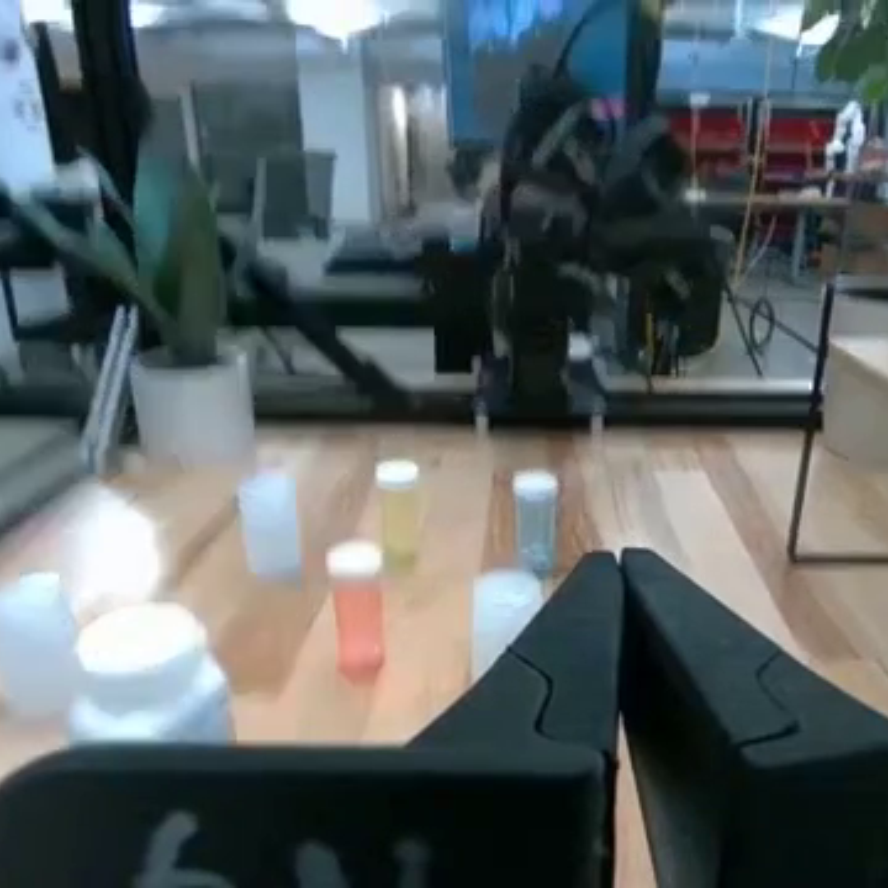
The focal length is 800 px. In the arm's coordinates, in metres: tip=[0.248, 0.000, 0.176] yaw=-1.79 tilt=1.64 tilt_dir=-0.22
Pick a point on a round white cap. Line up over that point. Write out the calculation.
Round white cap: at (141, 645)
Where the gripper would land: below the picture
Offset right in the picture ≈ -0.146 m
Offset up in the picture ≈ 0.140 m
Picture right, in the arm's axes = (cos(yaw), sin(yaw)) = (cos(-1.79), sin(-1.79)) = (-0.217, -0.976)
Picture up, in the arm's axes = (-sin(yaw), cos(yaw)) = (0.976, -0.217)
Move = offset right × picture right + offset up × picture up = -0.146 × (-0.217, -0.976) + 0.140 × (0.976, -0.217) = (0.168, 0.112) m
Target = tip + move = (0.248, 0.000) + (0.168, 0.112) = (0.416, 0.112) m
Distance to move = √(0.168² + 0.112²) = 0.202 m
Lined up to begin with (within 0.02 m)? 0.202 ≥ 0.02, so no
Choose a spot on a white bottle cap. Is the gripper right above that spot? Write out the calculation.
White bottle cap: at (353, 558)
Where the gripper would land: below the picture
Offset right in the picture ≈ -0.098 m
Offset up in the picture ≈ 0.246 m
Picture right, in the arm's axes = (cos(yaw), sin(yaw)) = (cos(-1.79), sin(-1.79)) = (-0.217, -0.976)
Picture up, in the arm's axes = (-sin(yaw), cos(yaw)) = (0.976, -0.217)
Move = offset right × picture right + offset up × picture up = -0.098 × (-0.217, -0.976) + 0.246 × (0.976, -0.217) = (0.261, 0.042) m
Target = tip + move = (0.248, 0.000) + (0.261, 0.042) = (0.509, 0.042) m
Distance to move = √(0.261² + 0.042²) = 0.264 m
Lined up (within 0.02 m)? 0.264 ≥ 0.02, so no
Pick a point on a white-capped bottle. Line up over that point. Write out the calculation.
White-capped bottle: at (156, 694)
Where the gripper would land: below the picture
Offset right in the picture ≈ -0.141 m
Offset up in the picture ≈ 0.135 m
Picture right, in the arm's axes = (cos(yaw), sin(yaw)) = (cos(-1.79), sin(-1.79)) = (-0.217, -0.976)
Picture up, in the arm's axes = (-sin(yaw), cos(yaw)) = (0.976, -0.217)
Move = offset right × picture right + offset up × picture up = -0.141 × (-0.217, -0.976) + 0.135 × (0.976, -0.217) = (0.162, 0.108) m
Target = tip + move = (0.248, 0.000) + (0.162, 0.108) = (0.410, 0.108) m
Distance to move = √(0.162² + 0.108²) = 0.195 m
Lined up to begin with (within 0.02 m)? 0.195 ≥ 0.02, so no
